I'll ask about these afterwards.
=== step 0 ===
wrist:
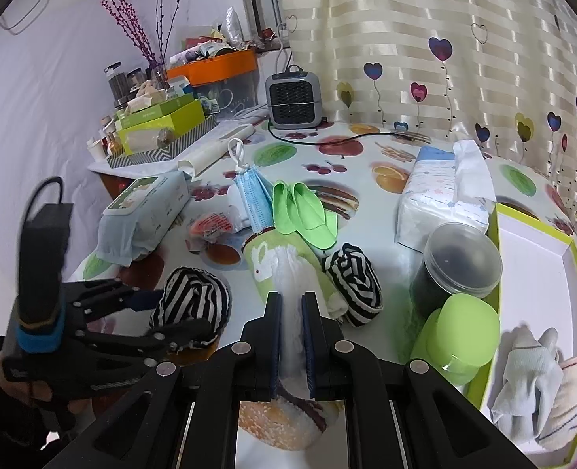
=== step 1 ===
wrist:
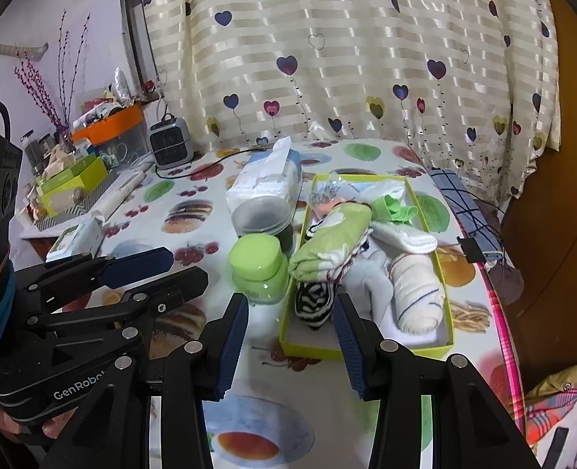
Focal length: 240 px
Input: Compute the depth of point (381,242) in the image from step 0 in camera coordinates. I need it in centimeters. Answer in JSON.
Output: {"answer_cm": 24.6}
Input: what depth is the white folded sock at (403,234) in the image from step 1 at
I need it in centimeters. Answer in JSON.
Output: {"answer_cm": 21.0}
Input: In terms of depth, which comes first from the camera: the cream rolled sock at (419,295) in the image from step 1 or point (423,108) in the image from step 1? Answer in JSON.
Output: {"answer": "cream rolled sock at (419,295) in the image from step 1"}
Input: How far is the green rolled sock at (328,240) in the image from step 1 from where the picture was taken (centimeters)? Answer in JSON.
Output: {"answer_cm": 21.2}
